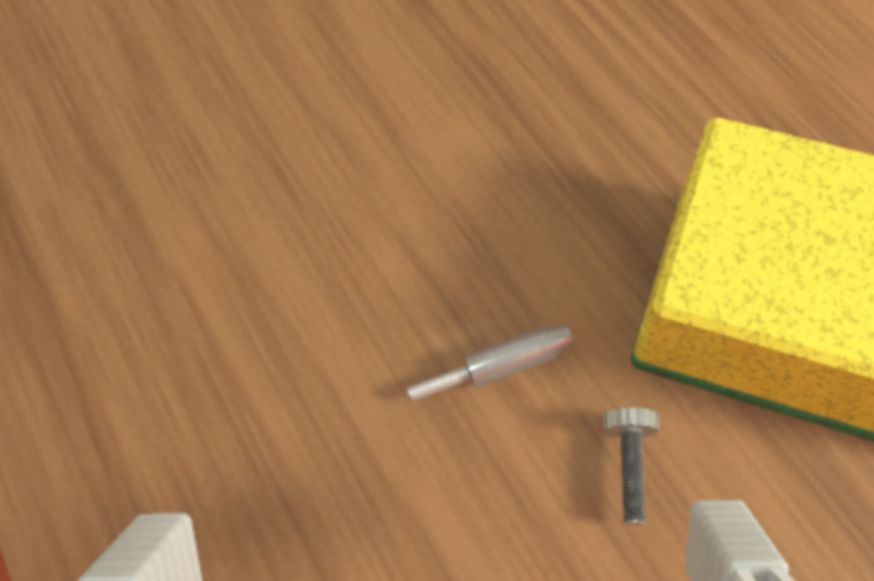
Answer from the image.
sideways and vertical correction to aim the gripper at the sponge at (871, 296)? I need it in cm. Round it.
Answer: Right: 10 centimeters; up: 4 centimeters.
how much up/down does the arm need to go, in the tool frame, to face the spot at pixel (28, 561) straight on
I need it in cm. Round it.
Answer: Down: 4 centimeters.
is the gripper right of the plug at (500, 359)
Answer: No.
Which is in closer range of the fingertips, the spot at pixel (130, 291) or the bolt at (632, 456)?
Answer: The bolt at (632, 456).
